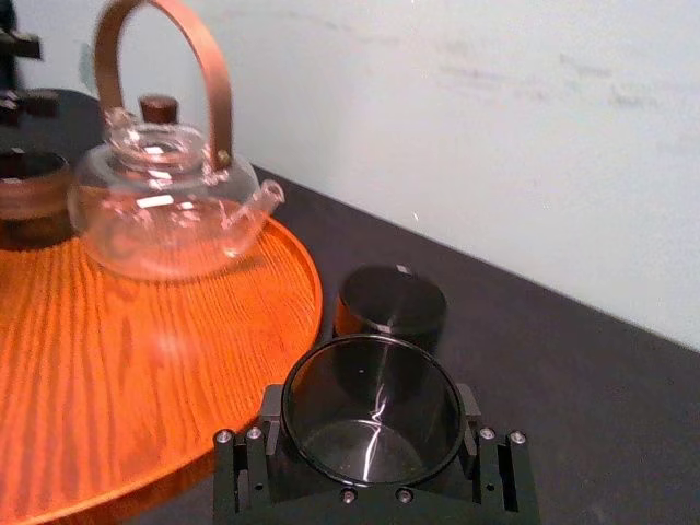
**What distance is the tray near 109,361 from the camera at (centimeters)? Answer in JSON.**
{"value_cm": 26.0}

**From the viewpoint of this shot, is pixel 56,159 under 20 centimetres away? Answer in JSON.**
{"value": false}

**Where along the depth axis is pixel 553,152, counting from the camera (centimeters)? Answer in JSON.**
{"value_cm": 37.0}

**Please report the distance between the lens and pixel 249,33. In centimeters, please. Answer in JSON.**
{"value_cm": 50.8}

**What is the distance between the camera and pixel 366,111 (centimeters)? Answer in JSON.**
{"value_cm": 45.8}

